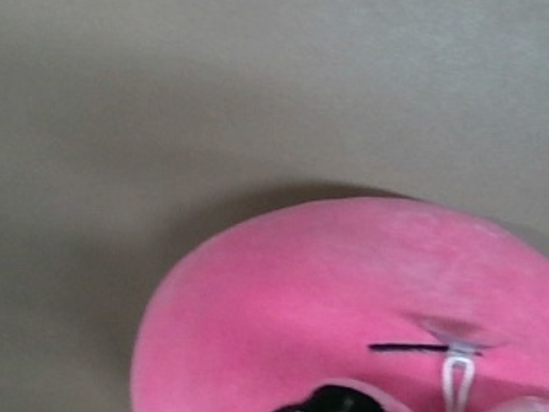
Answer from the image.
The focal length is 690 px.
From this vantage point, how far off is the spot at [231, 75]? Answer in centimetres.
Its depth is about 30.1 centimetres.
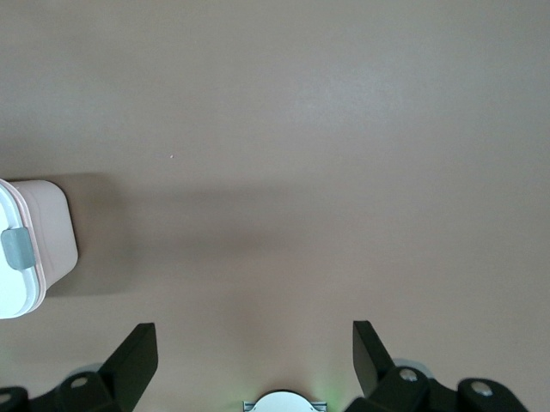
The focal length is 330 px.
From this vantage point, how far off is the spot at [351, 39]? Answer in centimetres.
Its depth is about 56.7 centimetres.
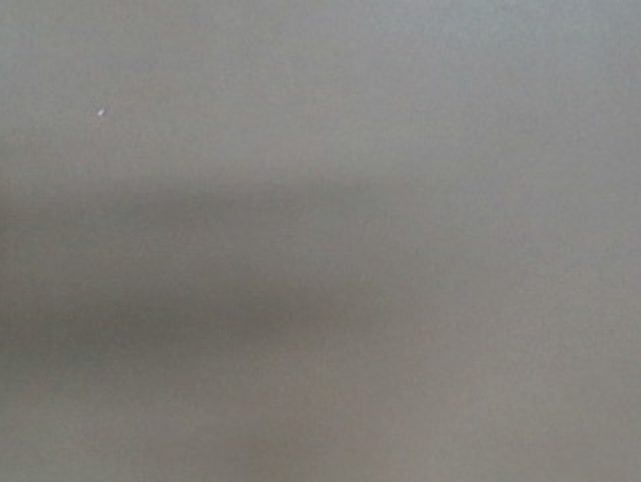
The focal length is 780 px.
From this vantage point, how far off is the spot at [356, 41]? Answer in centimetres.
Its depth is about 60.6 centimetres.
